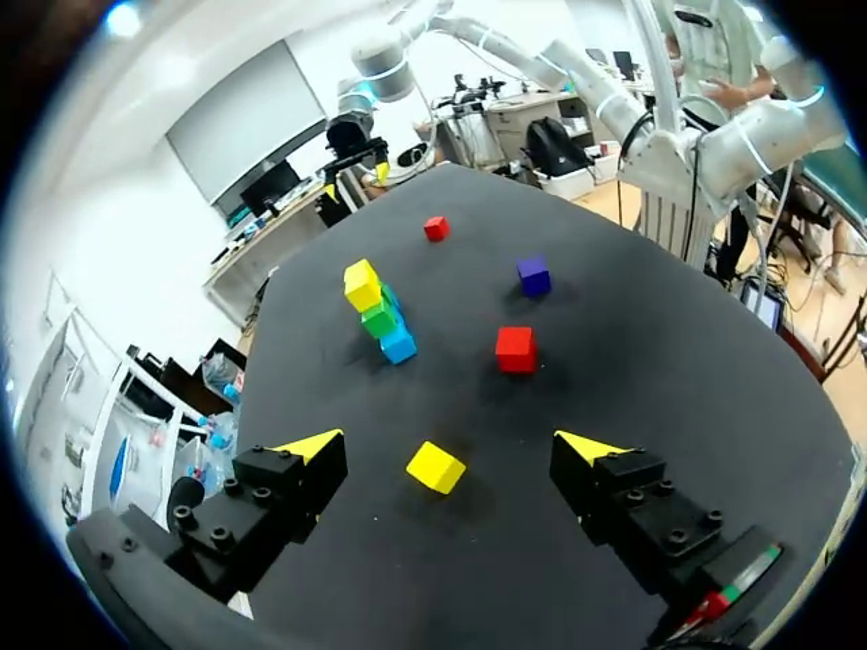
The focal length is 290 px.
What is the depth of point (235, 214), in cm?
252.8
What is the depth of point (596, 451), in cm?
8.2
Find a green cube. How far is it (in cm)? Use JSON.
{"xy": [381, 318], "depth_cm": 30.7}
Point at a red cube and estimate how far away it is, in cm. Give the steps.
Position in the image: (516, 341)
Endpoints: (516, 328), (516, 373)
Apparent size = 373 - 328 = 45 px
Real size: about 4.1 cm
Distance = focal length * real size / apparent size = 290 * 4.1 / 45 = 26.4 cm
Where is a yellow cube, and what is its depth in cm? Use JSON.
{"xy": [435, 467], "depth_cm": 20.3}
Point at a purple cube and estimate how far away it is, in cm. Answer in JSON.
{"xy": [534, 274], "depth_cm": 29.4}
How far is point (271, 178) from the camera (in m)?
2.212
